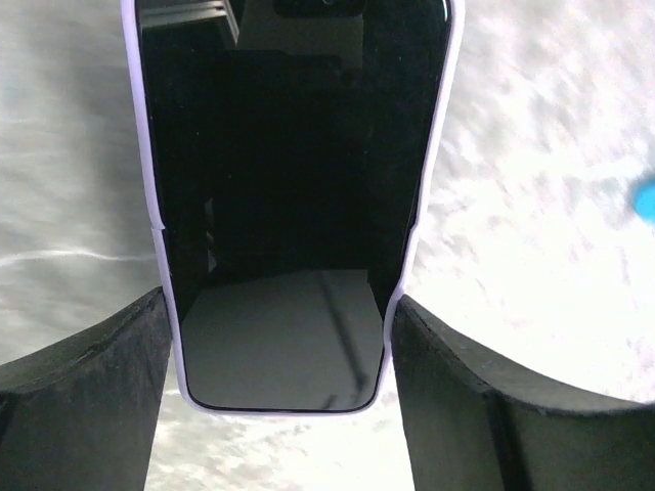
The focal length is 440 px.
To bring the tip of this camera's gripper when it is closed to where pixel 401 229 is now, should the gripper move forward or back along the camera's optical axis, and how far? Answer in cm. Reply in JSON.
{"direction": "back", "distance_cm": 2.2}

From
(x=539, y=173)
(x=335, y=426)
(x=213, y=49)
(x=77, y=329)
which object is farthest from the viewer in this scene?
(x=335, y=426)

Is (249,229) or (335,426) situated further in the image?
(335,426)

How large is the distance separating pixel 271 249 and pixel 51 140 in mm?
80

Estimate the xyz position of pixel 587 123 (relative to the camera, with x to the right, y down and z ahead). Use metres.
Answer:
(0.136, -0.064, 0.237)

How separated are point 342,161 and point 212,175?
0.112ft

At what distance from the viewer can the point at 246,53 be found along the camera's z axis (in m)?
0.101

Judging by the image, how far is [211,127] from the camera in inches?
4.28

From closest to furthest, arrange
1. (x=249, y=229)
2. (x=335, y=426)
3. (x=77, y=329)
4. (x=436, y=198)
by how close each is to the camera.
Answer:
(x=249, y=229), (x=77, y=329), (x=436, y=198), (x=335, y=426)

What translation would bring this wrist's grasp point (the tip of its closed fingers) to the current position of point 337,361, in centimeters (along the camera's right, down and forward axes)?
(1.7, 2.1, 0.3)

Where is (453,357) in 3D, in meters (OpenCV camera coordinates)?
(0.026, 0.023, 0.092)

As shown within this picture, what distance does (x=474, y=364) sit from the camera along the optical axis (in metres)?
0.088

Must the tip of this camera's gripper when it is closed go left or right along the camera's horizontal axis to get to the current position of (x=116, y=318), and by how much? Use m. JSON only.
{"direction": "left", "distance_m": 0.040}

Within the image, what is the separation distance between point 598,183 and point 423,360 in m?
0.219

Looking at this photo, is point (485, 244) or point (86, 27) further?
point (485, 244)

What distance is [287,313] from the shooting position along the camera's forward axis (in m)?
0.139

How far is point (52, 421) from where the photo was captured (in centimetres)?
7.1

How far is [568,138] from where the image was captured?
0.778ft

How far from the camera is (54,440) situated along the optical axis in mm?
71

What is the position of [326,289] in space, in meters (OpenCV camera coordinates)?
(0.000, 0.014, 0.136)

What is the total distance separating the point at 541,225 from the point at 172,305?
0.721ft

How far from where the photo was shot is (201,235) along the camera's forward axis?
12.3 cm

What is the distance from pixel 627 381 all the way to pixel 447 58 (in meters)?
0.485

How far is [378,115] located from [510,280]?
0.676ft

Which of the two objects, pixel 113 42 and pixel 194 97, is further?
pixel 113 42

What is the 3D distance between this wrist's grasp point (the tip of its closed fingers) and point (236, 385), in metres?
0.036

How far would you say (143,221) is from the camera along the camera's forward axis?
16.1 centimetres
